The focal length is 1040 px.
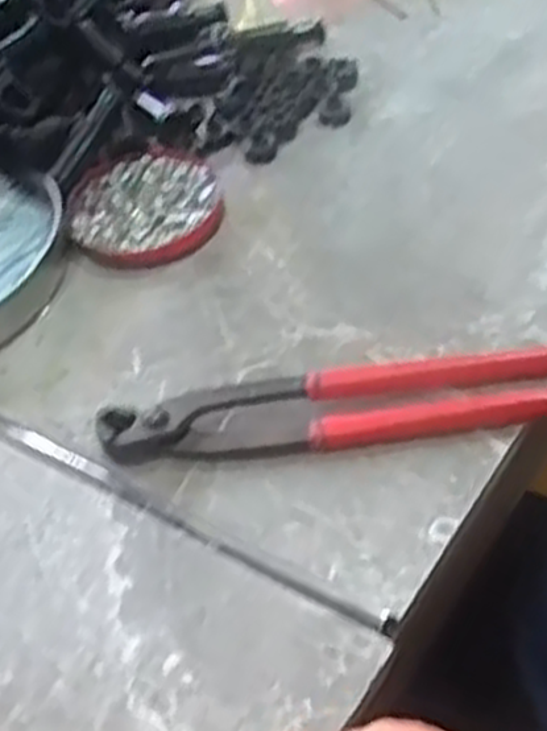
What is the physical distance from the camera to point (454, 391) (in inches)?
17.64

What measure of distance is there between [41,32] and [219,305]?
0.699 ft

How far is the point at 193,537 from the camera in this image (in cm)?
42.4

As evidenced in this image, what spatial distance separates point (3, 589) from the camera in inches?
16.53

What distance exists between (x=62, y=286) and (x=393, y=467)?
0.674 feet

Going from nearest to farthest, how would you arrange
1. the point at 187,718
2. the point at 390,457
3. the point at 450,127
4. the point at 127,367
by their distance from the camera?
1. the point at 187,718
2. the point at 390,457
3. the point at 127,367
4. the point at 450,127

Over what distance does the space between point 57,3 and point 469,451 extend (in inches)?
14.74

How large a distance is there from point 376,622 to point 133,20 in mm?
400

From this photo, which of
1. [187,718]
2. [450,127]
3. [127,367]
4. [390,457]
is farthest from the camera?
[450,127]

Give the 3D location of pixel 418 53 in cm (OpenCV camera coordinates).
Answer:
(8.9, -18.9, 63.3)

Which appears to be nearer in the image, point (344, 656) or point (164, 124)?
point (344, 656)

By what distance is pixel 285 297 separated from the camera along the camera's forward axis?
50.8cm

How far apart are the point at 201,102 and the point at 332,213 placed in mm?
118

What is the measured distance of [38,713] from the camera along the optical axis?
1.251 ft

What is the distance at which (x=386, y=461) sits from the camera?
43.3 cm

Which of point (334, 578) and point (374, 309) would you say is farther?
point (374, 309)

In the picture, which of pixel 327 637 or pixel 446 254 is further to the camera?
pixel 446 254

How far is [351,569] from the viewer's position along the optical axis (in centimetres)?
40.2

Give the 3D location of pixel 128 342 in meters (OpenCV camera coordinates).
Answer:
(-0.069, -0.011, 0.504)

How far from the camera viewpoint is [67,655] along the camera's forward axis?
1.303ft

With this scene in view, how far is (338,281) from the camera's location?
1.668 feet

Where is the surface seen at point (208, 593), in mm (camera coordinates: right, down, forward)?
(-25, 89, 406)

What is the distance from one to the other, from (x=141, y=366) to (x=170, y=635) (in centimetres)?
14.4
